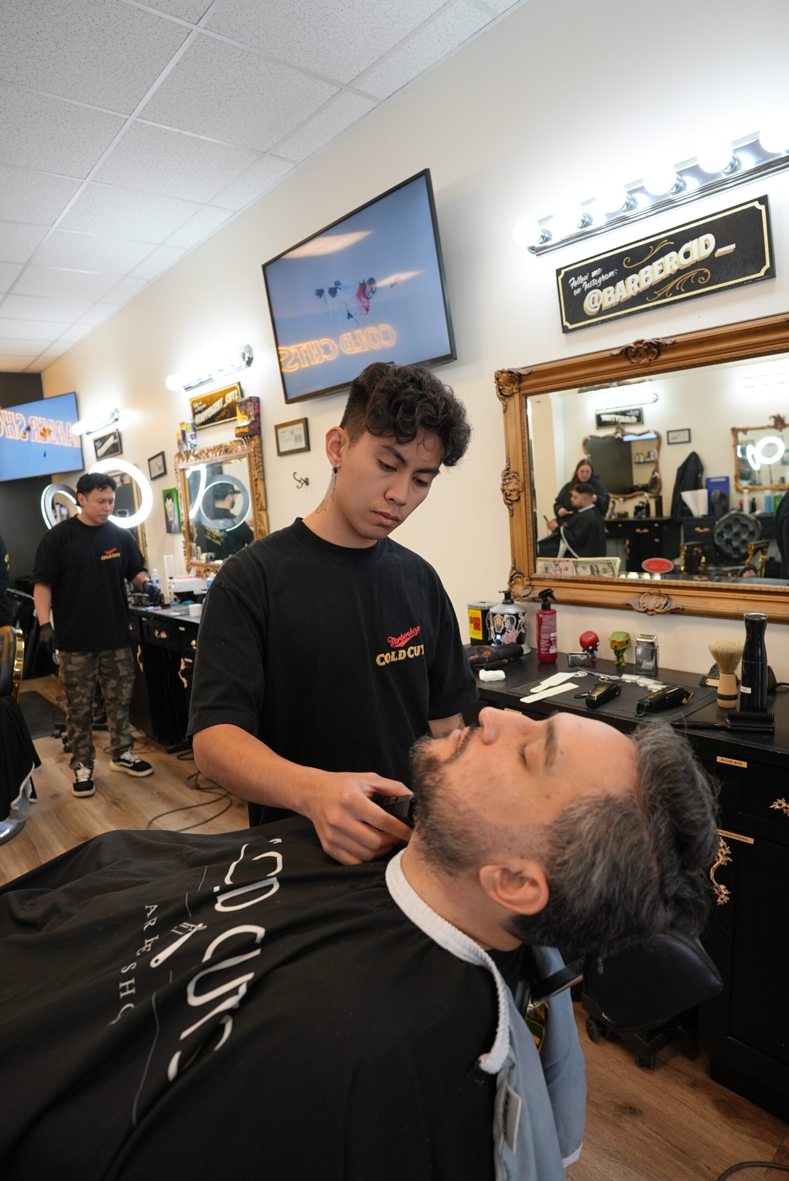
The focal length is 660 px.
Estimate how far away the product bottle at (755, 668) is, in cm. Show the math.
Edges: (756, 612), (752, 712)
Physical size ≈ 25.7 cm
Size in the image = sqrt((756 - 752)^2 + (712 - 612)^2) = 100 px
Depth = focal length * physical size / size in the image = 660 * 25.7 / 100 = 169.6 cm
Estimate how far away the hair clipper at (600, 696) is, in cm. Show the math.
Edges: (586, 706), (619, 683)
Physical size ≈ 11.0 cm
Size in the image = sqrt((619 - 586)^2 + (706 - 683)^2) = 40 px
Depth = focal length * physical size / size in the image = 660 * 11.0 / 40 = 181.5 cm
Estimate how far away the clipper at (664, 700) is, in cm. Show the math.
Edges: (635, 711), (693, 693)
Physical size ≈ 16.0 cm
Size in the image = sqrt((693 - 635)^2 + (711 - 693)^2) = 61 px
Depth = focal length * physical size / size in the image = 660 * 16.0 / 61 = 173.1 cm
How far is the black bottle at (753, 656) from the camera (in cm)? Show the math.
Edges: (756, 612), (753, 712)
Physical size ≈ 25.8 cm
Size in the image = sqrt((756 - 753)^2 + (712 - 612)^2) = 100 px
Depth = focal length * physical size / size in the image = 660 * 25.8 / 100 = 170.3 cm
